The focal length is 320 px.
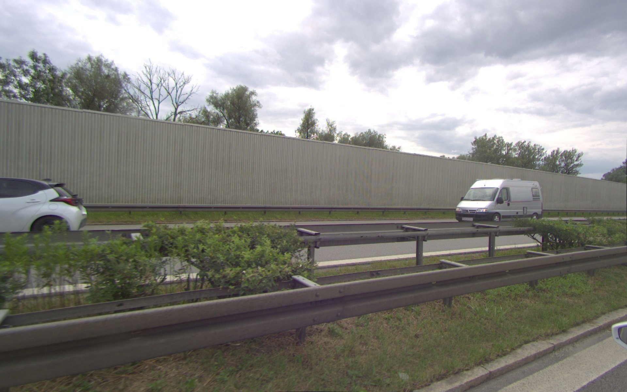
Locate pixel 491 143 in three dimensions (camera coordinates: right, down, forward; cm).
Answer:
(4100, -1231, 7515)

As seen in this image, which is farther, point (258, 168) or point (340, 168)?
point (340, 168)

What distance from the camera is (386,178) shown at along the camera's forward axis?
22.7 m

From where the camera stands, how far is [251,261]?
292 cm

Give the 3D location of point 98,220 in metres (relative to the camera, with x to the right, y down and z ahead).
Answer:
(-5.34, 0.53, 7.90)

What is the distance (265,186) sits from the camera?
18.0 metres

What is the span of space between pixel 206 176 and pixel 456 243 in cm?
1239

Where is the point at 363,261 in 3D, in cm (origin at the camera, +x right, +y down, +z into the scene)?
(84, 108, 569)

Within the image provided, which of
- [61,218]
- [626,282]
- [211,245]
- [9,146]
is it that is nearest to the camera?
[211,245]

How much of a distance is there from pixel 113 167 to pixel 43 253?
544 inches

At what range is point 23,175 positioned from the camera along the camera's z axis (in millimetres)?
12812

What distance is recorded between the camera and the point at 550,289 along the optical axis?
485 centimetres

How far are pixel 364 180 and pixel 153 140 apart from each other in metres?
12.8

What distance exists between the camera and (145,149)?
14.9 meters

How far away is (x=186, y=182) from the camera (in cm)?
1590

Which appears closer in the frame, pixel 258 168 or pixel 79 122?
pixel 79 122

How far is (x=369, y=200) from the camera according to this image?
2188cm

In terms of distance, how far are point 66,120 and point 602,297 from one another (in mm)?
17546

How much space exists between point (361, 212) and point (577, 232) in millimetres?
13234

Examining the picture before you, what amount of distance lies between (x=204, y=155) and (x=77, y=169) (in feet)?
17.3

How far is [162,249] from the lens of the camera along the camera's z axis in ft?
10.2

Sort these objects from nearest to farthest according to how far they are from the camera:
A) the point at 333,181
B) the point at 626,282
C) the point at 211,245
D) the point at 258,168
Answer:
the point at 211,245 < the point at 626,282 < the point at 258,168 < the point at 333,181

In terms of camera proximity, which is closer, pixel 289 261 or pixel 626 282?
pixel 289 261
